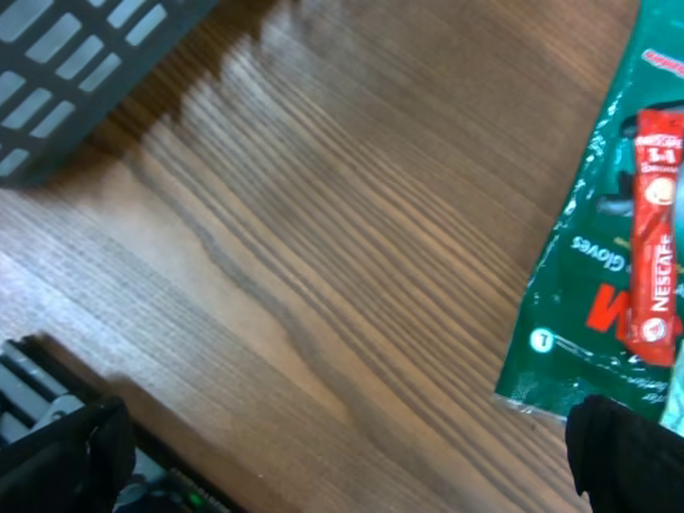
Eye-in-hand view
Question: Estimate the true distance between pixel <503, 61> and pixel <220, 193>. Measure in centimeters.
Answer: Somewhere around 20.5 cm.

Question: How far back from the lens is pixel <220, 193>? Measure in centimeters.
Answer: 30.4 cm.

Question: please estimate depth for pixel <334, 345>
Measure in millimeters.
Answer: About 297 mm from the camera.

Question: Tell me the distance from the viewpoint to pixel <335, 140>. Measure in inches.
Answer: Looks like 11.9 in.

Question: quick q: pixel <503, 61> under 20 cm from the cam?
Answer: No

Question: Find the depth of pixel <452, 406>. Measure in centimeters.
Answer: About 29.3 cm from the camera.

